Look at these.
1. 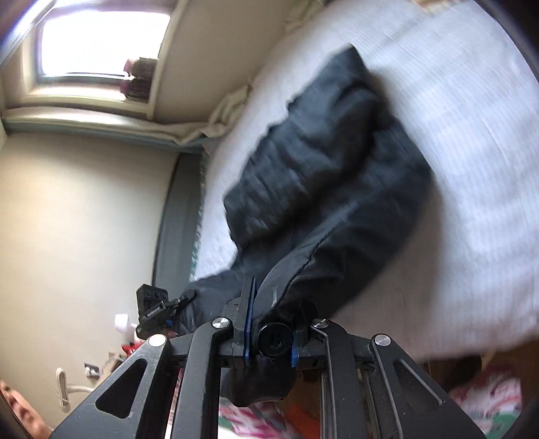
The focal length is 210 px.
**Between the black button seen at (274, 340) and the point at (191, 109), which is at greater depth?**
the point at (191, 109)

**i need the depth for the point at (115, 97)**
35 in

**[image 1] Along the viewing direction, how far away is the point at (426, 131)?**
7 in

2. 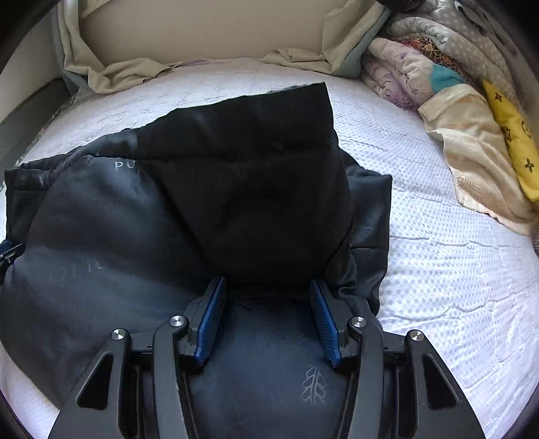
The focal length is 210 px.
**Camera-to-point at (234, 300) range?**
5 in

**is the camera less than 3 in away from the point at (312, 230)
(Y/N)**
N

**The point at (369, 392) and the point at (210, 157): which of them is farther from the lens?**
the point at (210, 157)

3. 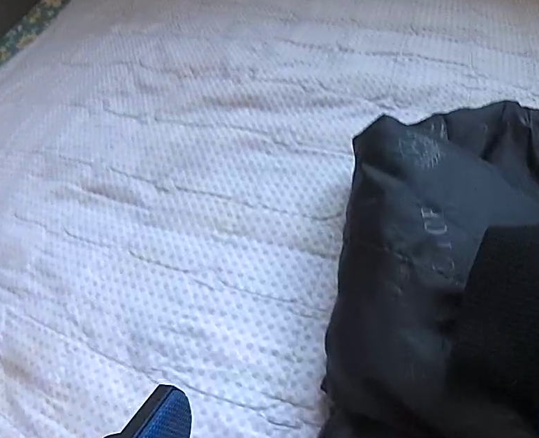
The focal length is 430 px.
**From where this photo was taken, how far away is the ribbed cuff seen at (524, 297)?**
6 in

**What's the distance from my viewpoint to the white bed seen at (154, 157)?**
15 in

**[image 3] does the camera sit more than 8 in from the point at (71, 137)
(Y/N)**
Y

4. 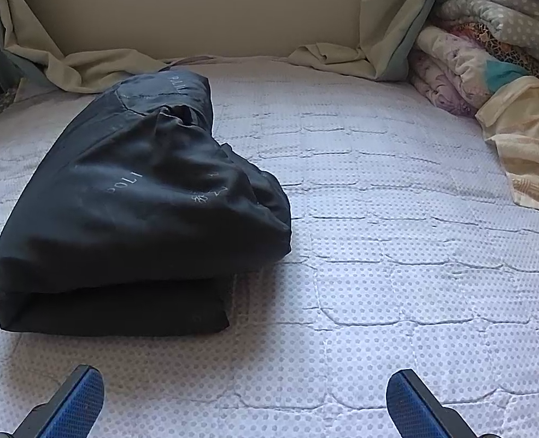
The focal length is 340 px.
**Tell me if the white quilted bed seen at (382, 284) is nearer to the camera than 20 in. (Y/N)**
Y

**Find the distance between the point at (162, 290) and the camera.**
10 in

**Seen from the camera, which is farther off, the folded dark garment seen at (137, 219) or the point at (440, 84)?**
the point at (440, 84)

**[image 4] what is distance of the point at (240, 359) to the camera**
10 in

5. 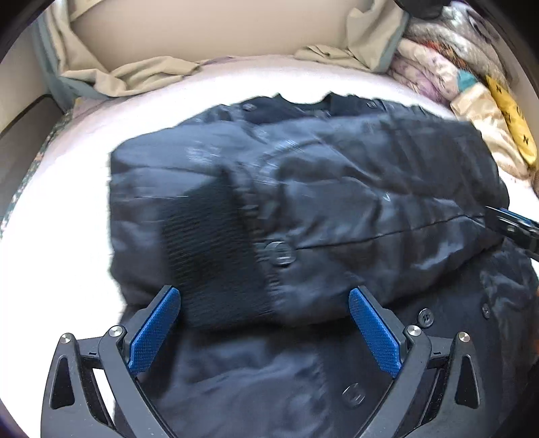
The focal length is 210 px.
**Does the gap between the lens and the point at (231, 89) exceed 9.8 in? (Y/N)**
Y

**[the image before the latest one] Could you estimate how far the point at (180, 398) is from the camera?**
9 in

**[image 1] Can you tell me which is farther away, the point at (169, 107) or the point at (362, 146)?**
the point at (169, 107)

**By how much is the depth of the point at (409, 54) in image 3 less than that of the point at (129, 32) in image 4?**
20 in

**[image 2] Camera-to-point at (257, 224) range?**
4 in

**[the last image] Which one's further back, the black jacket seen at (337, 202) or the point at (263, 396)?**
the black jacket seen at (337, 202)

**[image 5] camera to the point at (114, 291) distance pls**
6 in

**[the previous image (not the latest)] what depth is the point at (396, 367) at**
10 in

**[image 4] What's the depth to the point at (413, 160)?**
19 in

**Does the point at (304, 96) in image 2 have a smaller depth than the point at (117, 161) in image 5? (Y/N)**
Y

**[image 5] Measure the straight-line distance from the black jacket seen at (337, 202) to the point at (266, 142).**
3 in

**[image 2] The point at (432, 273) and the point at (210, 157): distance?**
8 in

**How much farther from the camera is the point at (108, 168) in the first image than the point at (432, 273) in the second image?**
38 in

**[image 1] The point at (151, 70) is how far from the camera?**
32 in

